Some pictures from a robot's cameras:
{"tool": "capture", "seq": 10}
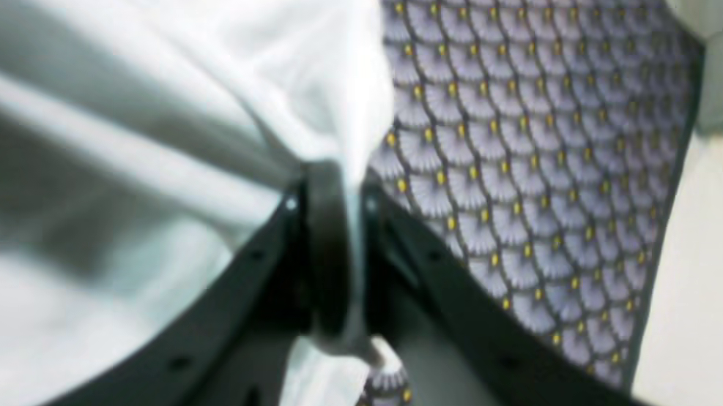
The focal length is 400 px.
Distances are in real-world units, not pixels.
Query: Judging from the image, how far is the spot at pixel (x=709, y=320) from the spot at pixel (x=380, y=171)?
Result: 12 inches
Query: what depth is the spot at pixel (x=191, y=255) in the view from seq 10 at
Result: It's about 7 inches away.
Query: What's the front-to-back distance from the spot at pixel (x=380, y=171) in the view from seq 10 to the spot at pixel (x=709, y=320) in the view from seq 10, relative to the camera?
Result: Looks like 3 inches.
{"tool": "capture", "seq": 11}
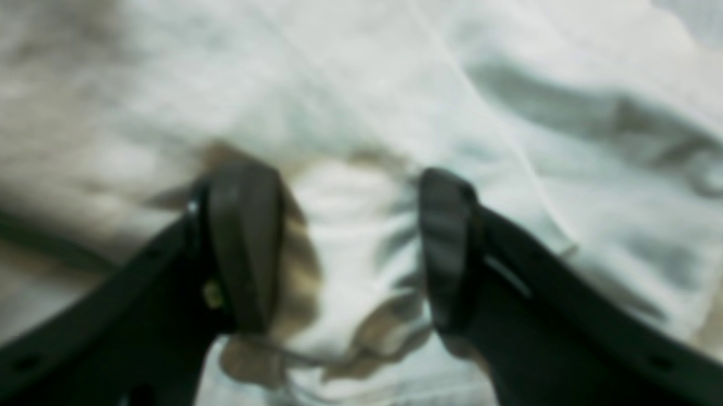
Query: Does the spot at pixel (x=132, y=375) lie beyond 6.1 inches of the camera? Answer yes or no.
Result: no
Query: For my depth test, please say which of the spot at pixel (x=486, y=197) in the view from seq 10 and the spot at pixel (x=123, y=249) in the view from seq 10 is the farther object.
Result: The spot at pixel (x=486, y=197) in the view from seq 10 sits farther back.
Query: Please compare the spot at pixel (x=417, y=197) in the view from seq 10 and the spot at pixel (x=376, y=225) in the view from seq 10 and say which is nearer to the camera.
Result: The spot at pixel (x=376, y=225) in the view from seq 10 is nearer.
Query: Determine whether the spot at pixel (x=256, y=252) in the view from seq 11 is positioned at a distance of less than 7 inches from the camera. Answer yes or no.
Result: yes
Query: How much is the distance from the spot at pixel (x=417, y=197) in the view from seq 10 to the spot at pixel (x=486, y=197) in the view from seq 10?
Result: It comes to 2 inches.
